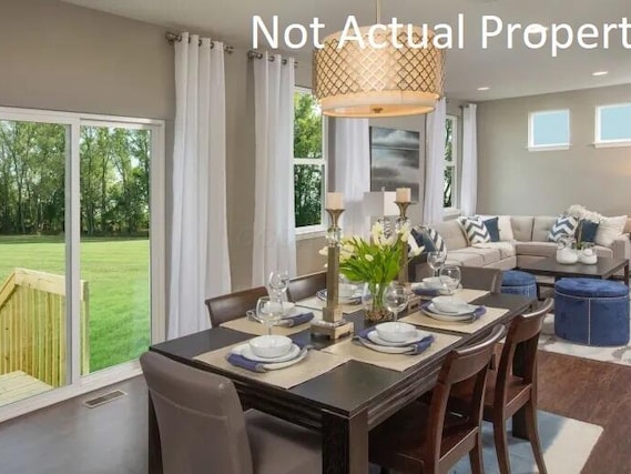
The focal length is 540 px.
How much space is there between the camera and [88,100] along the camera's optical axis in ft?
12.0

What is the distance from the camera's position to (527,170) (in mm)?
8537

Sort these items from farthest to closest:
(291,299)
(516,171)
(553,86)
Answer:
(516,171) → (553,86) → (291,299)

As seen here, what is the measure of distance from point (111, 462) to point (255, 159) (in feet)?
9.37

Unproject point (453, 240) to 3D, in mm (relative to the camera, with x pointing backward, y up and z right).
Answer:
(-7244, -45, 1836)

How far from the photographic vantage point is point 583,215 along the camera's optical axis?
24.1ft

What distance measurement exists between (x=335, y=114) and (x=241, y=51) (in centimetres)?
242

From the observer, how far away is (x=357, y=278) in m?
2.45

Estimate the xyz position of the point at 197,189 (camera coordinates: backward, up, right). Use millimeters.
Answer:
(-4248, 376, -928)

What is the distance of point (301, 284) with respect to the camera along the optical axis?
3251 mm

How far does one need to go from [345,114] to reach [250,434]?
161 cm

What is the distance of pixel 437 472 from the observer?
1.88 metres

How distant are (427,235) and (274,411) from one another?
4.75 meters

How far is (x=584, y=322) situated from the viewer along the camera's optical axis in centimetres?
463

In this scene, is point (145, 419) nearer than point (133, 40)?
Yes

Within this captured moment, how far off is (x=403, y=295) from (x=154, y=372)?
3.80 feet

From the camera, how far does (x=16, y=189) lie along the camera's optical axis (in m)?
3.47

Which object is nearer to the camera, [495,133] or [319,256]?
[319,256]

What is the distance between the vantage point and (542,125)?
8.40 metres

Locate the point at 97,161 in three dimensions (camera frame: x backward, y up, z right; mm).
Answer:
(-3886, 546, -1582)

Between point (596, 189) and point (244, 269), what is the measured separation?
5665 millimetres

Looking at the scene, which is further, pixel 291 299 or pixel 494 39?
pixel 494 39

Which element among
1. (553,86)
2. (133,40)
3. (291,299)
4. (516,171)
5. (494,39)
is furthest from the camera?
(516,171)
